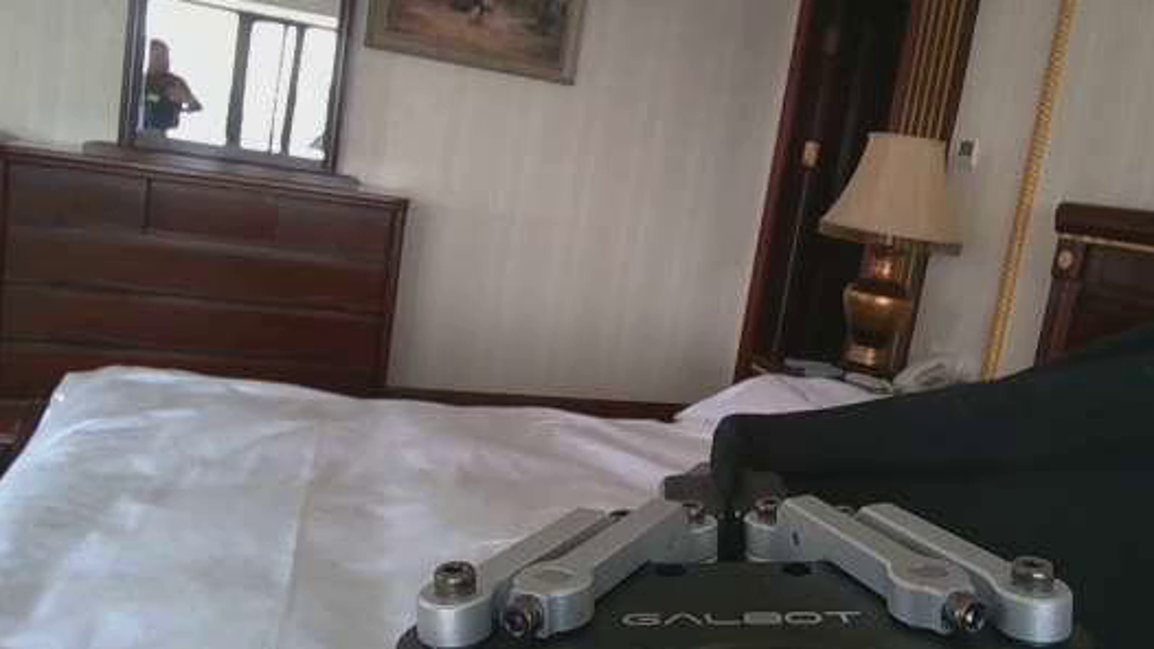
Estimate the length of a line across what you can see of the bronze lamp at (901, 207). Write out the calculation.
Real size ≈ 58.9 cm
Endpoints: (845, 318), (936, 141)
Size in the image = sqrt((936 - 845)^2 + (318 - 141)^2) = 199 px
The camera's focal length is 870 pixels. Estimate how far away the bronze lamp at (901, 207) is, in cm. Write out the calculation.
Distance from the camera = focal length * real size / size in the image = 870 * 58.9 / 199 = 257.5 cm
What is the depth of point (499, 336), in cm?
353.7
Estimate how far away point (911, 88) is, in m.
2.93
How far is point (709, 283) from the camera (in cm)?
383.9
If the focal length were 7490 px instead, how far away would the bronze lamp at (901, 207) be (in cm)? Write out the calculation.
Distance from the camera = focal length * real size / size in the image = 7490 * 58.9 / 199 = 2216.9 cm
